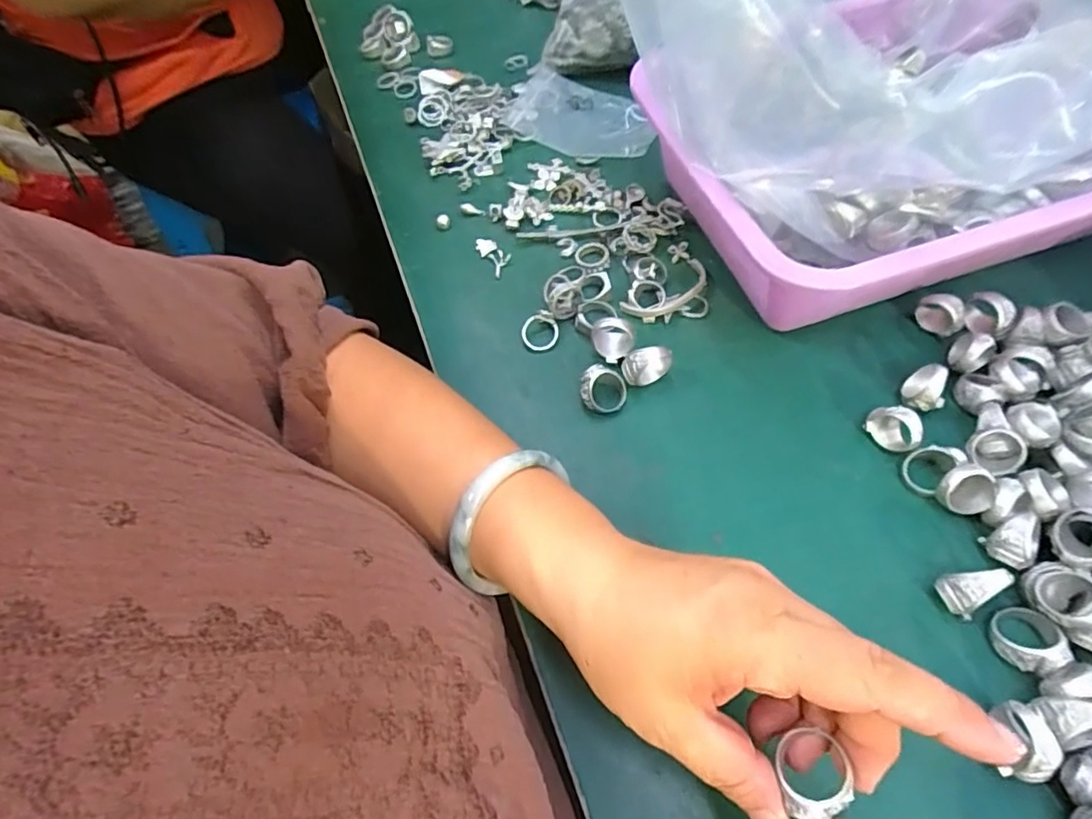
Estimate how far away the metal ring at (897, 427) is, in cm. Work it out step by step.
Opposite edges: (863, 428), (924, 428)
True span ~ 3.3 cm
Span in the image = 924 - 863 = 61 px
Focal length ~ 580 px
Depth = focal length * true span / span in the image = 580 * 3.3 / 61 = 31.4 cm
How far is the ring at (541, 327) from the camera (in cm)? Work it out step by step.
Opposite edges: (539, 310), (539, 353)
True span ~ 2.7 cm
Span in the image = 353 - 310 = 43 px
Depth = focal length * true span / span in the image = 580 * 2.7 / 43 = 36.4 cm
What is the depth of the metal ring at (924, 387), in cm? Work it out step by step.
Opposite edges: (900, 387), (945, 387)
True span ~ 2.5 cm
Span in the image = 945 - 900 = 45 px
Depth = focal length * true span / span in the image = 580 * 2.5 / 45 = 32.2 cm
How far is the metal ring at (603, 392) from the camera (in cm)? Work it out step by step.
Opposite edges: (602, 364), (602, 415)
True span ~ 3.0 cm
Span in the image = 415 - 364 = 51 px
Depth = focal length * true span / span in the image = 580 * 3.0 / 51 = 34.1 cm
